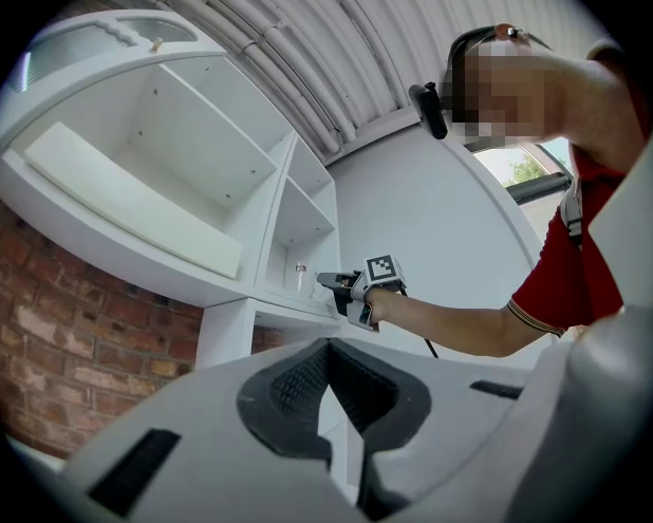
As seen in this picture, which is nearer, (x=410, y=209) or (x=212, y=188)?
(x=212, y=188)

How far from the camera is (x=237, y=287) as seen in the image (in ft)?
0.675

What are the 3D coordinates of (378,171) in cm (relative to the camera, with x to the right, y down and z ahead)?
(39.5, -67.7, 107.9)

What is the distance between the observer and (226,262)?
0.196m

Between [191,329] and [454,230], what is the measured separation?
1080 millimetres

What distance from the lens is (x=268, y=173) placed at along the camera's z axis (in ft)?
1.224

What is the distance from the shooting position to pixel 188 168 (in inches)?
12.34

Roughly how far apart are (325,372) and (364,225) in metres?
0.939

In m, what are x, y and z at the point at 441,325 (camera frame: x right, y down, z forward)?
(0.207, 0.116, 0.242)

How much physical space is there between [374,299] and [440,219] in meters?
0.695

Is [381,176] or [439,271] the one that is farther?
[381,176]

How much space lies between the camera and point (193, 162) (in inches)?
11.93

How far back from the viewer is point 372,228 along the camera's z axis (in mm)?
913

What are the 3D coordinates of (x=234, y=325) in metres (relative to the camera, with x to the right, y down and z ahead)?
(-0.143, 0.101, 0.217)

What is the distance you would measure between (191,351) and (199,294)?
249 millimetres

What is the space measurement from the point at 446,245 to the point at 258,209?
78.3 cm

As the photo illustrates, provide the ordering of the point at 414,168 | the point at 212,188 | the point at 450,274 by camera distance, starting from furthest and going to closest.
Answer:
the point at 414,168, the point at 450,274, the point at 212,188

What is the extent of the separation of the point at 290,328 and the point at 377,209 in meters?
0.835

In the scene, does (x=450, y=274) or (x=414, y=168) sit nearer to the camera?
(x=450, y=274)

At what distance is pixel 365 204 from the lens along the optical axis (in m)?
1.021

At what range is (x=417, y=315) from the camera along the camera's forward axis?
0.875 ft

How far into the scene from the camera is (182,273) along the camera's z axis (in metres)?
0.148

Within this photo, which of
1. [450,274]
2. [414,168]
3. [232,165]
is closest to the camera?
[232,165]
